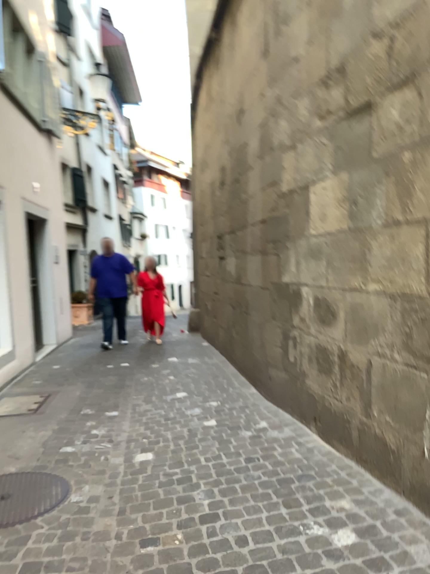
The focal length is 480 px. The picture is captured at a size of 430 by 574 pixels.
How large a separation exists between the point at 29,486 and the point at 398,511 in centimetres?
203

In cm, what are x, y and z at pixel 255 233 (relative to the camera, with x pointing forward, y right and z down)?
(447, 38, -44)

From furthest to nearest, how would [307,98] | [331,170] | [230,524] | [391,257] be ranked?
[307,98], [331,170], [391,257], [230,524]

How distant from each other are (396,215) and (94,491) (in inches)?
87.8

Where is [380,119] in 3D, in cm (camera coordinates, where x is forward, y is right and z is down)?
(256, 88, -86)

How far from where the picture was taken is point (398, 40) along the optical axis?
236cm

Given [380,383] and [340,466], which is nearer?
[380,383]

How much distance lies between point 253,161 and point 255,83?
27.2 inches

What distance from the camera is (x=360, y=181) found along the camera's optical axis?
2805 millimetres

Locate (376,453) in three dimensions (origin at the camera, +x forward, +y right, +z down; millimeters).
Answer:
(2629, 883, 936)

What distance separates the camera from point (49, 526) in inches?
93.9

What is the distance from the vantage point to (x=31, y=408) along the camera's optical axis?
4301 mm

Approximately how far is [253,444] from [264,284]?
147 cm

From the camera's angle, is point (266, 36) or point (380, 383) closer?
point (380, 383)

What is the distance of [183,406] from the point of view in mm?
4273

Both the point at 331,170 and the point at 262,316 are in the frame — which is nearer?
the point at 331,170

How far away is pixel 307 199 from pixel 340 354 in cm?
113

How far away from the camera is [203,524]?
2301 mm

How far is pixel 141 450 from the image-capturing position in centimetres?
327

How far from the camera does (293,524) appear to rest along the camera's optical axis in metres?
2.24

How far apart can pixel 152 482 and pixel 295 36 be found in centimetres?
316

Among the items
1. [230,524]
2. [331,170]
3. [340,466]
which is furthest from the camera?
[331,170]

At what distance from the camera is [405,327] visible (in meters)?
2.38
